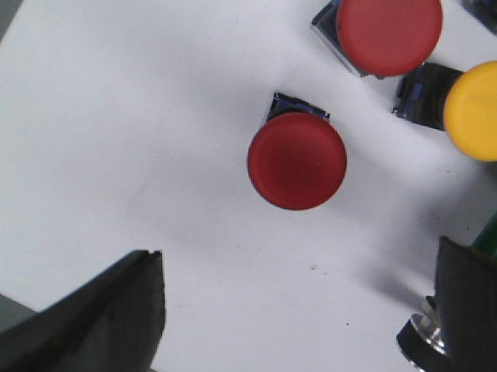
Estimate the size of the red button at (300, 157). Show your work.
Actual size ~ 3.8 cm
Opposite edges: (262, 196), (332, 126)
Size in pixels = sqrt((332 - 262)**2 + (196 - 126)**2) = 99 px
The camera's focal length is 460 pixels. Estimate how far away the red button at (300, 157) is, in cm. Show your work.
Depth = focal length * actual size / size in pixels = 460 * 3.8 / 99 = 17.7 cm
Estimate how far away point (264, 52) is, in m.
0.235
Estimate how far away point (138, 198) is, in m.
0.249
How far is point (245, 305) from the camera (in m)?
0.270
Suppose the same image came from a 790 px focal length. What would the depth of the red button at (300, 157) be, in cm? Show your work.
Depth = focal length * actual size / size in pixels = 790 * 3.8 / 99 = 30.3 cm
